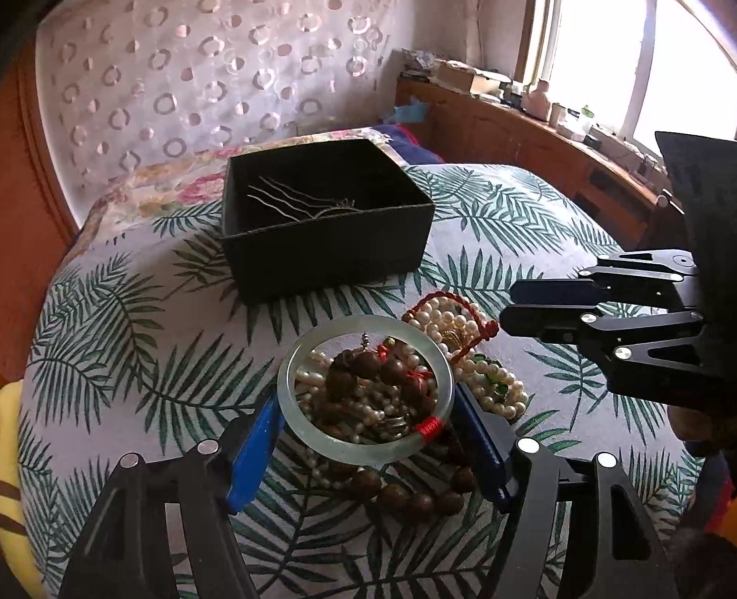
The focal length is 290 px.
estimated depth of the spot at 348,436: 12.8 centimeters
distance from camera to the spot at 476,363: 15.0 centimeters
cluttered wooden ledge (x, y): 512,118
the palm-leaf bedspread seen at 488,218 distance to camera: 27.4 centimeters
